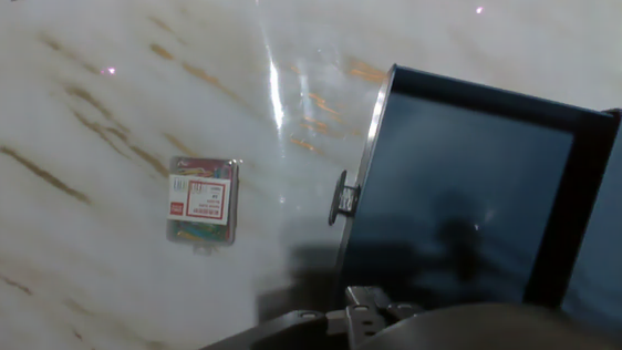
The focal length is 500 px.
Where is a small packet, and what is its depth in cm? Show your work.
Position in the image: (201, 176)
Edge pixels: (200, 246), (204, 159)
Apparent size = sqrt((204 - 200)^2 + (246 - 159)^2) = 87 px
Actual size ≈ 7.1 cm
Depth = focal length * actual size / apparent size = 500 * 7.1 / 87 = 40.8 cm
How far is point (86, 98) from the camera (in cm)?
41.1
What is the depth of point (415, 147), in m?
0.405
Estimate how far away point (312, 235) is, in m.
0.412
